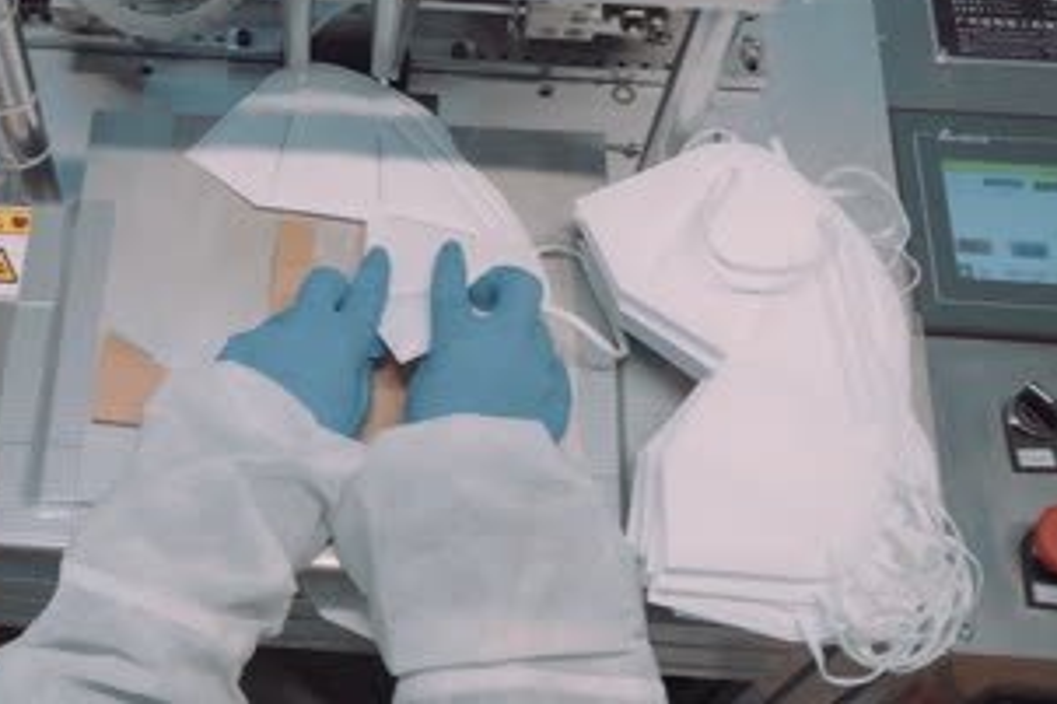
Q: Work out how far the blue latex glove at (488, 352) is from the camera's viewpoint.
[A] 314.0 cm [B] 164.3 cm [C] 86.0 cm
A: C
